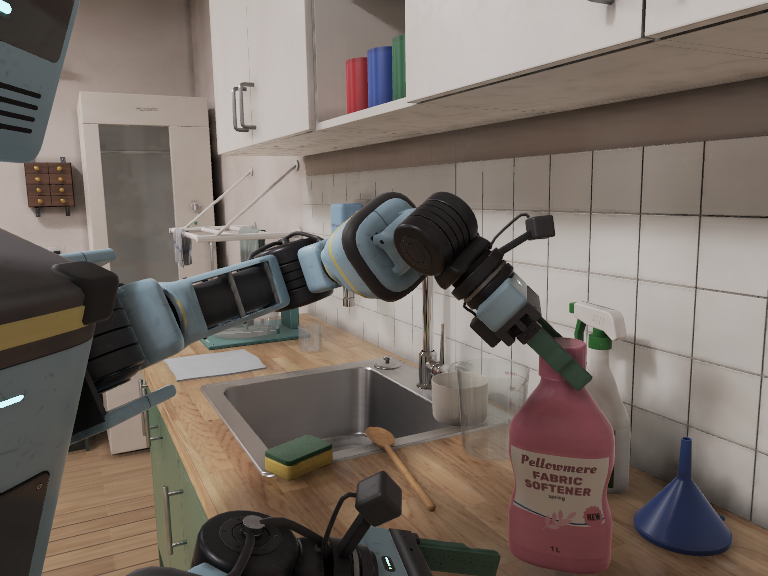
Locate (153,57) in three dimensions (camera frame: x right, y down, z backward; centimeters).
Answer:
(-135.7, -135.7, -368.1)

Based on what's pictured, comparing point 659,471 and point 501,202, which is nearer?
point 659,471

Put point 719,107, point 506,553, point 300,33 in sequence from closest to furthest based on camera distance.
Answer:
point 506,553 < point 719,107 < point 300,33

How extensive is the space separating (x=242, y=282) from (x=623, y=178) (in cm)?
59.4

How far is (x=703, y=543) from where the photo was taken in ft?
2.475

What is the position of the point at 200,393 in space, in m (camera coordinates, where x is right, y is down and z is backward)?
(-0.412, 0.237, -1.402)

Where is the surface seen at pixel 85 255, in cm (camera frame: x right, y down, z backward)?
(-30.5, -3.3, -63.8)

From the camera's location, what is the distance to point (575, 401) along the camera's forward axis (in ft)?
2.143

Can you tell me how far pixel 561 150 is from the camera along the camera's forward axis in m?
1.081

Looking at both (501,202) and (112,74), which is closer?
(501,202)

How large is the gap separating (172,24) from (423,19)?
3.328m

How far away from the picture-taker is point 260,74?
1.591 meters

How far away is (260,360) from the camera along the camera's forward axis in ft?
5.483

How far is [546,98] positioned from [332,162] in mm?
1156

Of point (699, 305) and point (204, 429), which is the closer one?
point (699, 305)

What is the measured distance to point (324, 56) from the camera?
1.306m

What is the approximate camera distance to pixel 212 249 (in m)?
3.309

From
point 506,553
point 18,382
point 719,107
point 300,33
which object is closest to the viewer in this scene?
point 18,382

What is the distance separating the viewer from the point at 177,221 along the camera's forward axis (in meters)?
3.260

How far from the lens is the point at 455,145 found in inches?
53.83

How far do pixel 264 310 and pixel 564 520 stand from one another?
1.445 feet

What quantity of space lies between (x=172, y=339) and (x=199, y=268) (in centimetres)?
275.8

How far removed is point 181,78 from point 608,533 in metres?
3.745
